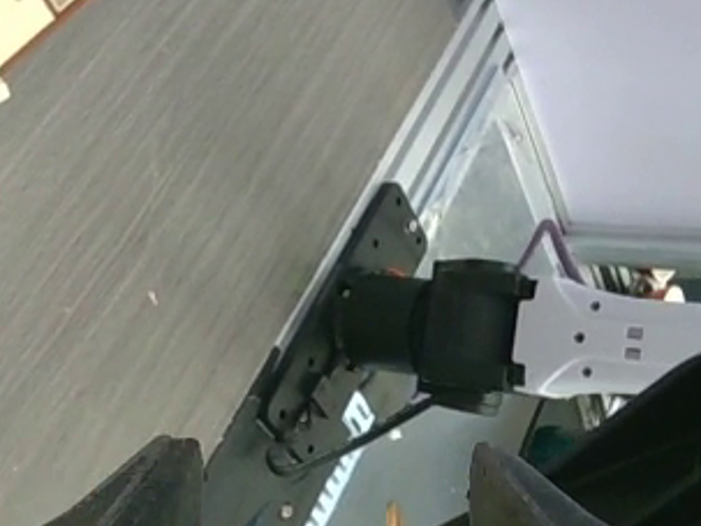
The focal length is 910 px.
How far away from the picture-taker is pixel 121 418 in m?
0.459

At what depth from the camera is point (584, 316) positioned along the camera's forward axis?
0.478 metres

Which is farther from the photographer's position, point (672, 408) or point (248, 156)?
point (248, 156)

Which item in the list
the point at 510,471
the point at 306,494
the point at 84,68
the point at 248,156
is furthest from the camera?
the point at 306,494

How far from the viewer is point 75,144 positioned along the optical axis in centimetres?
42.8

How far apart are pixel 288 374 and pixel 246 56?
188mm

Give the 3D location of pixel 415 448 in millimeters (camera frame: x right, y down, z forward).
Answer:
(50, 144, 698)

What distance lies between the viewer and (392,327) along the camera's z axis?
1.844ft

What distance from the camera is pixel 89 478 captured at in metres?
0.442

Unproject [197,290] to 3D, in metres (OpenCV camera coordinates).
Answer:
(-0.083, 0.016, 0.499)

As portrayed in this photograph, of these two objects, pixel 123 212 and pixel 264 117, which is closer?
pixel 123 212

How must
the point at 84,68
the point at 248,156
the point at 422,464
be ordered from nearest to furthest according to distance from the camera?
the point at 84,68 → the point at 248,156 → the point at 422,464

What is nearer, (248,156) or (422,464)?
(248,156)

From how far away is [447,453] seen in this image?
2.432 feet

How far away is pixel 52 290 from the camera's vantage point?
421 mm

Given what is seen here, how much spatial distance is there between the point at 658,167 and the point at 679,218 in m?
0.067

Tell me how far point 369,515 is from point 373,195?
23.0 centimetres

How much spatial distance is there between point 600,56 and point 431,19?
0.547ft

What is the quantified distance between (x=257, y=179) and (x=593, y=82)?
375mm

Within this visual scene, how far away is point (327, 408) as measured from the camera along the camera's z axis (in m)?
0.588

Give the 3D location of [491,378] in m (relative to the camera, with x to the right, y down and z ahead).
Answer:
(0.078, 0.064, 0.500)

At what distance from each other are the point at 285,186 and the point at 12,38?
0.702ft

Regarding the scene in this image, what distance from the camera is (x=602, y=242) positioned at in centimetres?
91.7
